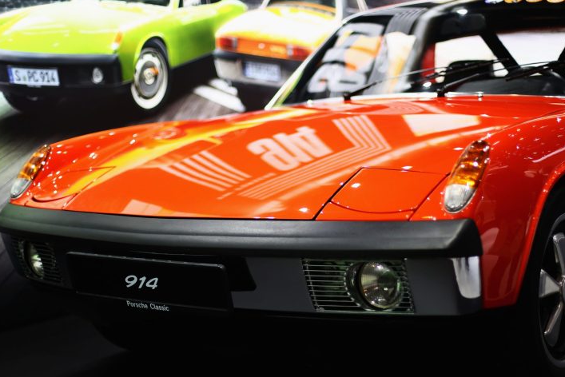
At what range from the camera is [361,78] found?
3325mm

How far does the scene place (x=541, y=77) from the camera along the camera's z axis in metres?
2.89

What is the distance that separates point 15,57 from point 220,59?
142 cm

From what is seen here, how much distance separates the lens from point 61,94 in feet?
13.6

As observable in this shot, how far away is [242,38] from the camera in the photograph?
506 cm

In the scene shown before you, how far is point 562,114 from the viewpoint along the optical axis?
7.52 feet

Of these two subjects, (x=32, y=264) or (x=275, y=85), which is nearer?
(x=32, y=264)

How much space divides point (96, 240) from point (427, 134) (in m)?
0.95

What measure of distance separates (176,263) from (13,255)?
738mm

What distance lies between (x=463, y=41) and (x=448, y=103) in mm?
1013

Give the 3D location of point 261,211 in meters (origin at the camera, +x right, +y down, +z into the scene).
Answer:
(-0.05, 0.06, 1.95)

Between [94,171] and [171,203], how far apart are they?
44 centimetres

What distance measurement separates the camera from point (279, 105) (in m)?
3.39

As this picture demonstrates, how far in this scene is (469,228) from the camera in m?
1.80

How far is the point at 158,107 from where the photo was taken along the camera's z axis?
4659 mm

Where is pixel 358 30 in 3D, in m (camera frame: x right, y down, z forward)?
(0.35, -0.72, 3.59)

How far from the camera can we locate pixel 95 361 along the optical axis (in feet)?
10.1

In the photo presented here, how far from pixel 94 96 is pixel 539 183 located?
285 centimetres

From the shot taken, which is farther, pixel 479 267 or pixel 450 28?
pixel 450 28

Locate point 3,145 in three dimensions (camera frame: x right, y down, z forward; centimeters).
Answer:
(-138, -21, 395)

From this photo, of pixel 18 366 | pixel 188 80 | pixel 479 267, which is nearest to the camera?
pixel 479 267

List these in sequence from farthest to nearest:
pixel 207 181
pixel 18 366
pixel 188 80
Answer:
pixel 188 80 > pixel 18 366 > pixel 207 181

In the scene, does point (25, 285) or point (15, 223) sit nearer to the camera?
point (15, 223)
